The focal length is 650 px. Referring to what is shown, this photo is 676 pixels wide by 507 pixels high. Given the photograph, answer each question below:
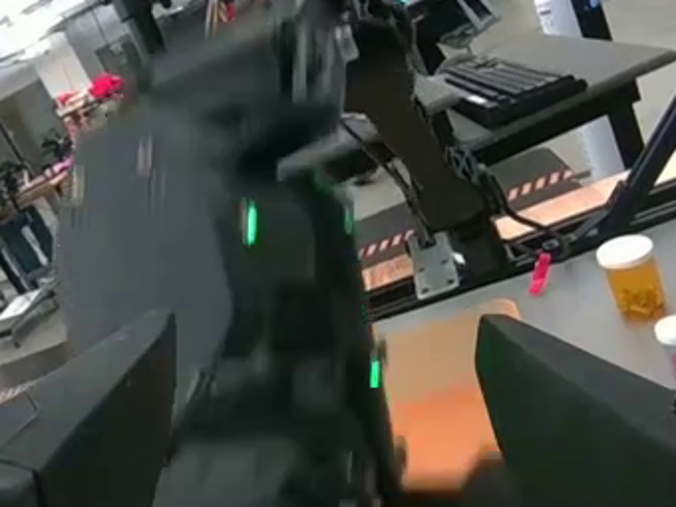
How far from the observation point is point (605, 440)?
7.7 centimetres

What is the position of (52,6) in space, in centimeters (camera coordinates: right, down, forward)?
(-211.5, -182.9, 450.1)

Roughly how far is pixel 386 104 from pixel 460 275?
29.5 centimetres

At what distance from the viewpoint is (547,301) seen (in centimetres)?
67.3

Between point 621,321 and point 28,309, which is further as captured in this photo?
point 28,309

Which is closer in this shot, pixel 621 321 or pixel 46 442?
pixel 46 442

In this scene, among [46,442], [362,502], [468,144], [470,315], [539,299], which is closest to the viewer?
[46,442]

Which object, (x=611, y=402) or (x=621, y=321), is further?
(x=621, y=321)

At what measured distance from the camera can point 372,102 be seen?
52.0 cm

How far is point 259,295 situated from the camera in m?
0.180

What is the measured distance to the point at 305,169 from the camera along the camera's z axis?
0.725 feet

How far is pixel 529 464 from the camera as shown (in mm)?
94

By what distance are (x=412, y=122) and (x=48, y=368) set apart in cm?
322.9

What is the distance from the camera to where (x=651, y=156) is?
2.269 feet

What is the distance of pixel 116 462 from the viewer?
76 mm

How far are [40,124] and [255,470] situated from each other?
5.186 meters

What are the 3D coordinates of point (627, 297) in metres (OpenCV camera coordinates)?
(0.252, 0.038, 0.595)

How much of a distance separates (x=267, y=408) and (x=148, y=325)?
0.315 feet

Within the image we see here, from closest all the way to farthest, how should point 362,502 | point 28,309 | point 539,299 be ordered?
point 362,502
point 539,299
point 28,309

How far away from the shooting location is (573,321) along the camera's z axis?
0.629 meters

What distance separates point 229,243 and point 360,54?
33.0cm

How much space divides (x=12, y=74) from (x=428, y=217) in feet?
15.764

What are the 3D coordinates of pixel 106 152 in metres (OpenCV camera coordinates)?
(-0.066, -0.029, 0.177)
